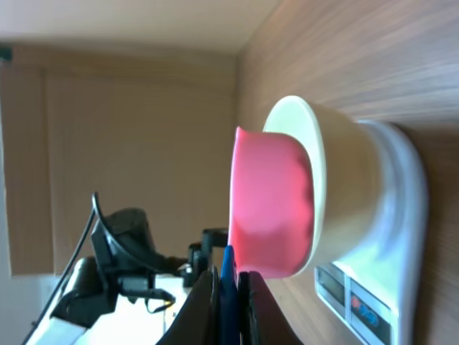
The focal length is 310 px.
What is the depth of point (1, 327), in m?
1.766
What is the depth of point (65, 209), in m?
1.014
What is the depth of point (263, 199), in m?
0.126
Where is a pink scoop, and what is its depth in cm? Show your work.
Position in the image: (271, 185)
Endpoints: (269, 277), (274, 133)
Size in the image = √((274 - 269)² + (277 - 133)²) = 144 px
Actual size ≈ 6.2 cm
Depth = focal length · actual size / size in the image = 310 · 6.2 / 144 = 13.3 cm
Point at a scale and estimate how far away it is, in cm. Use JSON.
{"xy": [366, 284], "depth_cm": 29.3}
